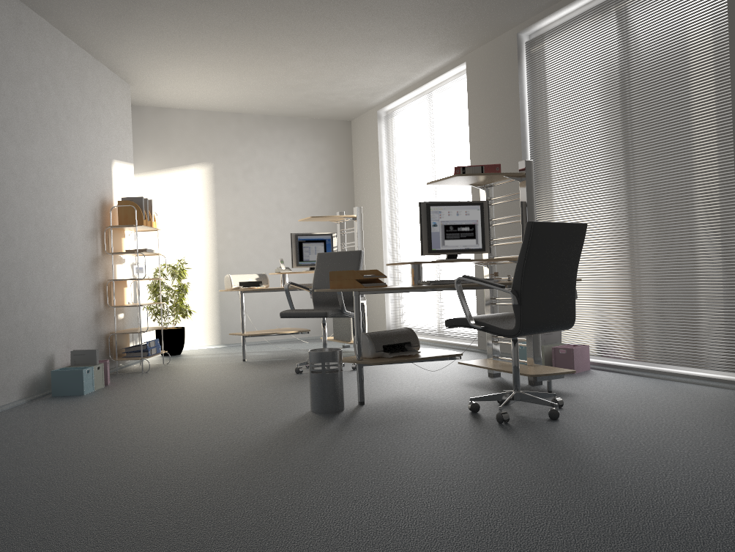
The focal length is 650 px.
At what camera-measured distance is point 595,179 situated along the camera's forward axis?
5147 mm

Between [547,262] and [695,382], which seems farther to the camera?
[695,382]

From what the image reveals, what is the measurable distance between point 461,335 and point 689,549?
528 cm

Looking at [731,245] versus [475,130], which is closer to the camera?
[731,245]

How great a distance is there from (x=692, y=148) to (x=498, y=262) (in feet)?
4.94

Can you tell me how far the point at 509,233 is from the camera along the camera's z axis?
6037 mm

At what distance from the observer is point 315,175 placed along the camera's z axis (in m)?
8.83

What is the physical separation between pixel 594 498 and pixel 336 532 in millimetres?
909

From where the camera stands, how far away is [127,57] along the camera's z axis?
20.3 ft

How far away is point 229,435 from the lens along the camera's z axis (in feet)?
11.2

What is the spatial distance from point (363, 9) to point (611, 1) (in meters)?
1.93

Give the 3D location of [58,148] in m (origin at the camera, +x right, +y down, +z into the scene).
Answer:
(-2.57, -1.06, 5.39)

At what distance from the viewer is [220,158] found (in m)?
8.27

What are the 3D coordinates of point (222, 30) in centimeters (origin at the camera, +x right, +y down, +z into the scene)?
(-126, -213, 563)

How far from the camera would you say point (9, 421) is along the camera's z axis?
4.04 m

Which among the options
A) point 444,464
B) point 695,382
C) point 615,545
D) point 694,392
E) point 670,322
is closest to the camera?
point 615,545

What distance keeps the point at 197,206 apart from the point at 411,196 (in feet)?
8.81

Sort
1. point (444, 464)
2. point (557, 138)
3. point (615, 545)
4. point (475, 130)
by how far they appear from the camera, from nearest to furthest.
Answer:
point (615, 545), point (444, 464), point (557, 138), point (475, 130)

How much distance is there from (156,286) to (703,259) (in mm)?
5494

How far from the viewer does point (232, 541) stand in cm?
201

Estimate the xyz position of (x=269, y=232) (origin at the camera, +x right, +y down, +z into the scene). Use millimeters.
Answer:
(-1294, -577, 8524)

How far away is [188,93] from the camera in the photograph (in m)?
7.44

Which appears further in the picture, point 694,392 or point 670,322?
point 670,322
